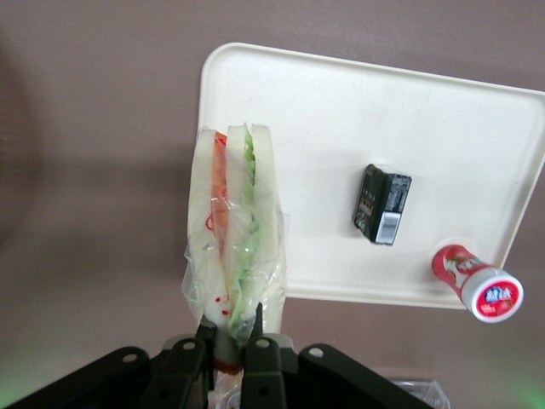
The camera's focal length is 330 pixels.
est. distance the spot at pixel (266, 340) to the sandwich at pixel (234, 256): 1.5 in
the spot at pixel (433, 237) distance from lens: 15.7 in
farther one between the spot at pixel (75, 367) and the sandwich at pixel (234, 256): the spot at pixel (75, 367)
additional distance the spot at pixel (65, 310) beyond the spot at pixel (152, 69): 3.1 in
the spot at pixel (259, 59) camera distance: 12.7 in
nearer the camera, the spot at pixel (266, 340) or the spot at pixel (380, 135): the spot at pixel (266, 340)
straight-line distance the spot at pixel (380, 135) to the spot at pixel (259, 59): 5.9 in
distance between the spot at pixel (75, 367) and the spot at pixel (65, 310): 3.4 in
